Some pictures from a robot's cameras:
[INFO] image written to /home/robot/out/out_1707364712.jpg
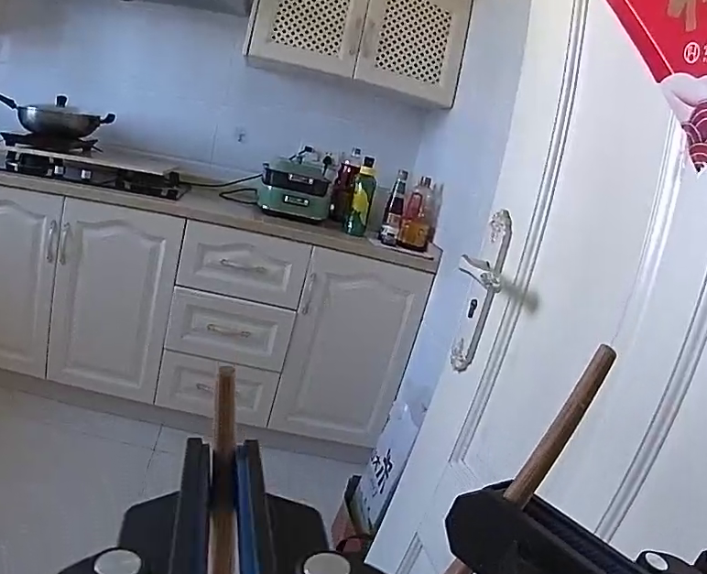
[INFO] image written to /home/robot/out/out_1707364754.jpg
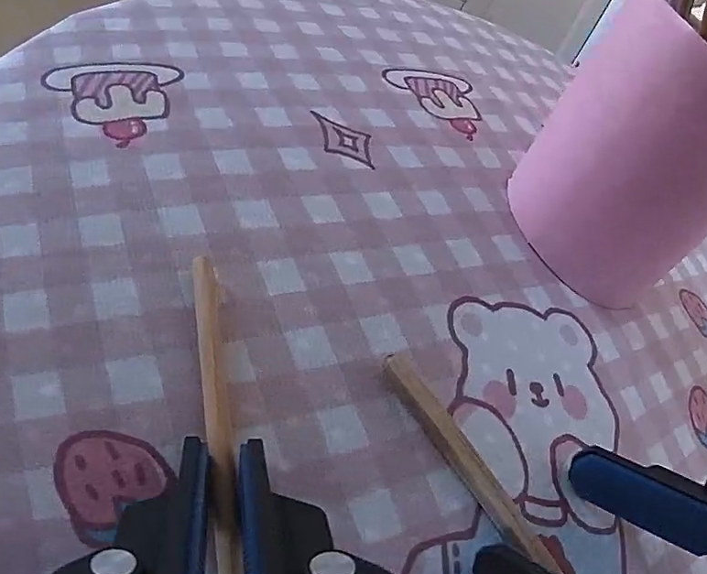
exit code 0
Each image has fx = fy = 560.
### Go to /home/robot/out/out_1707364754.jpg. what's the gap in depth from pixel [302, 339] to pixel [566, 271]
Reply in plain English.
6 cm.

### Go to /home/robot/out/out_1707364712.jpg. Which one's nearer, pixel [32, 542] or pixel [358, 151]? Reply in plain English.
Looks like pixel [32, 542].

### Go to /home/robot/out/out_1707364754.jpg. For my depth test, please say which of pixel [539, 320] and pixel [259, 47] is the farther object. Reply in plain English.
That would be pixel [259, 47].

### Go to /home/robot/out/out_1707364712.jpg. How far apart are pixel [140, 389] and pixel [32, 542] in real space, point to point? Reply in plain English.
Straight line: 75 cm.

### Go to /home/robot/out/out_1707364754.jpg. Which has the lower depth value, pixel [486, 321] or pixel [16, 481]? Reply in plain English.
Pixel [16, 481] is closest.

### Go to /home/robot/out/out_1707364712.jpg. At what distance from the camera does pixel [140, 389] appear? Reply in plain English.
181 cm from the camera.

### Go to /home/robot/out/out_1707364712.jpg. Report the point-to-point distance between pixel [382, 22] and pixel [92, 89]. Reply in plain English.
I'd say 116 cm.

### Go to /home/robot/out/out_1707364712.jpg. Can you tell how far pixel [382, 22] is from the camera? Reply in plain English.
185 cm or so.

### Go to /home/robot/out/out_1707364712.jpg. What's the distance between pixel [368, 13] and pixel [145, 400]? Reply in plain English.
I get 156 cm.

